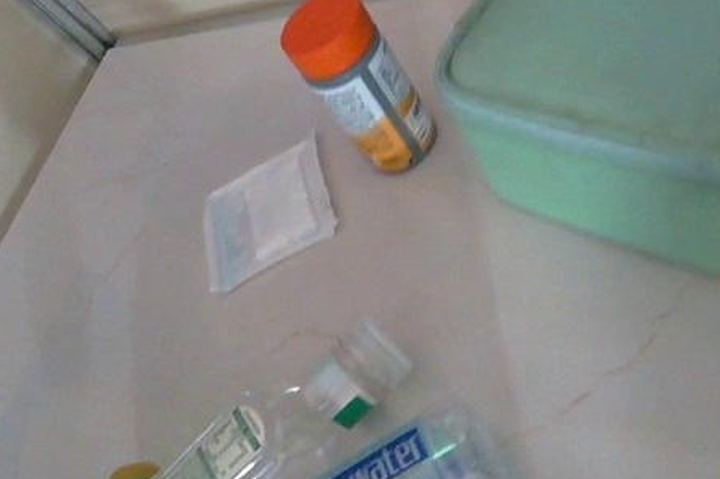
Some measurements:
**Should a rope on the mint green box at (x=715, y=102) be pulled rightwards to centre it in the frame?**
No

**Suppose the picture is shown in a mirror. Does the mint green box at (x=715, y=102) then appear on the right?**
No

